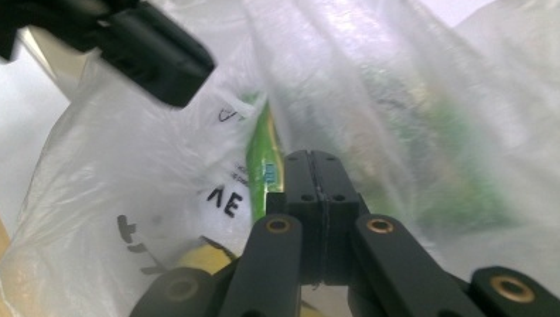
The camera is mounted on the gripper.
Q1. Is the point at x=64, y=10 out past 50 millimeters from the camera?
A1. Yep.

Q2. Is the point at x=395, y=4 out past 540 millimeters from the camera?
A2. Nope.

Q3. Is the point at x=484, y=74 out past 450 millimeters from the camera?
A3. Nope.

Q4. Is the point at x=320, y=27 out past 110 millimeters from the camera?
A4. Yep.

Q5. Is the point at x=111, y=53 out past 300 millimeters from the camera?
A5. Nope.

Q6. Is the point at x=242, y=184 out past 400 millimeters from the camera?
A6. Nope.

